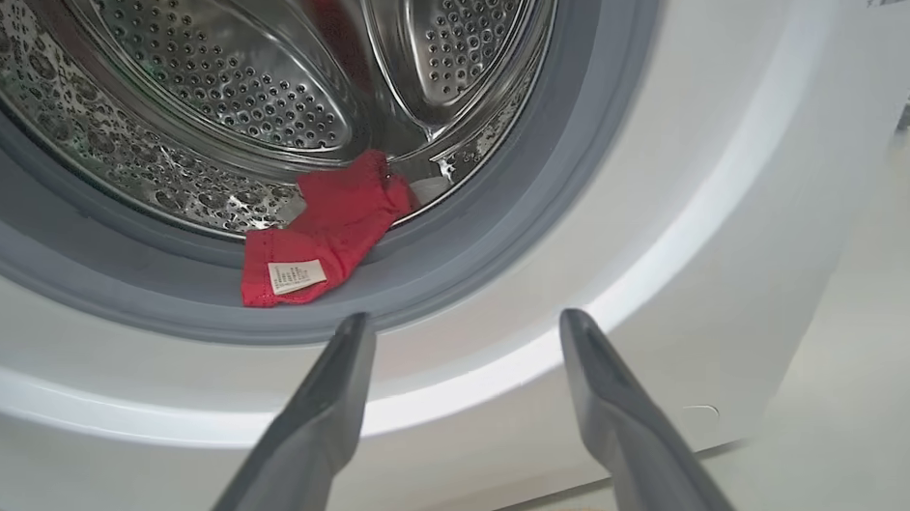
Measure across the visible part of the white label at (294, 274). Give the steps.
Actual size: about 3.1 cm
Endpoints: (271, 279), (323, 270)
Apparent size = sqrt((323 - 271)^2 + (279 - 270)^2) = 53 px
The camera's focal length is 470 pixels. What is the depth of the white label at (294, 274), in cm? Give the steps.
Depth = focal length * actual size / apparent size = 470 * 3.1 / 53 = 27.5 cm
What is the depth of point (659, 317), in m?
0.279
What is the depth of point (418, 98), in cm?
52.9
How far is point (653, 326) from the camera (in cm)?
28.5
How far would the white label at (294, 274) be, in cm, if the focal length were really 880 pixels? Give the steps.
Depth = focal length * actual size / apparent size = 880 * 3.1 / 53 = 51.5 cm
